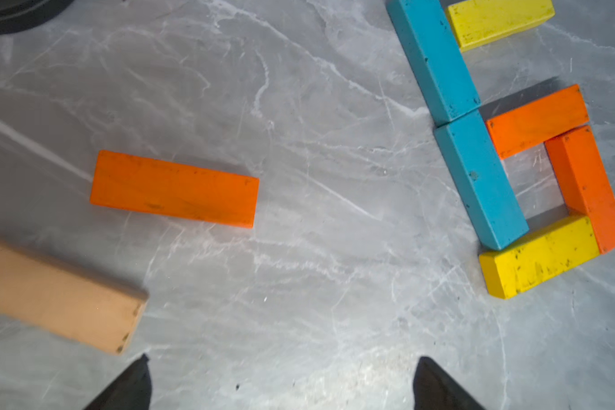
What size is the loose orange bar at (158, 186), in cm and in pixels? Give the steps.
Actual size ~ 8.8 cm
Edge pixels: (94, 176), (256, 203)
Apparent size = sqrt((256 - 94)**2 + (203 - 176)**2) = 164 px
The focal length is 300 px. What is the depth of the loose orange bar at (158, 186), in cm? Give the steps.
Distance from the camera = focal length * actual size / apparent size = 300 * 8.8 / 164 = 16.1 cm
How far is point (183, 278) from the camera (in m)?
0.183
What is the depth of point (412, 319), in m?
0.212
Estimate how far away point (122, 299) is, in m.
0.162
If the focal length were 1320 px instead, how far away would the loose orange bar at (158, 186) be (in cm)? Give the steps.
Distance from the camera = focal length * actual size / apparent size = 1320 * 8.8 / 164 = 70.8 cm
